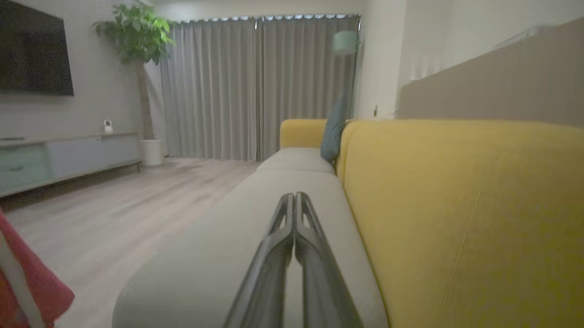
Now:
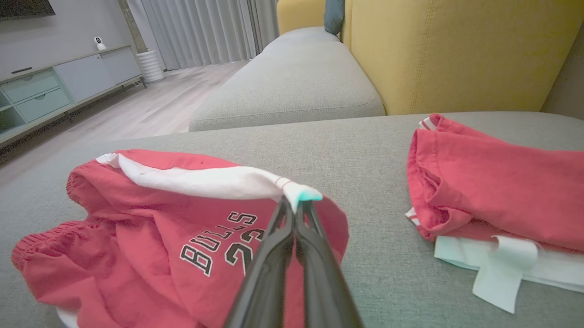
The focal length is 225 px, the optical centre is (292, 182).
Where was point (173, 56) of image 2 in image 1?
[178, 145]
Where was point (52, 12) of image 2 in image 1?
[71, 94]
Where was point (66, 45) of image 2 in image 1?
[72, 123]
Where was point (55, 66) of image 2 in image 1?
[49, 142]
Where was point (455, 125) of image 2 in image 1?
out of view
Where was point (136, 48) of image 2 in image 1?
[143, 135]
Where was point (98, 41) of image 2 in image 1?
[107, 123]
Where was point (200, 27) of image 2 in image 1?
[210, 127]
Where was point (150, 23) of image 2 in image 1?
[166, 116]
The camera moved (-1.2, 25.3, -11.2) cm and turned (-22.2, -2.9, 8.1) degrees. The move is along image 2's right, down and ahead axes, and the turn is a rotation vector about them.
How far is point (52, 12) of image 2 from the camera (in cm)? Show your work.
In image 1: (71, 94)
Lens distortion: too large to triangulate
Depth by eye ~ 190.8 cm
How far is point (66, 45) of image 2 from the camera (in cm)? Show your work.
In image 1: (72, 123)
Lens distortion: too large to triangulate
Depth by eye ~ 211.0 cm
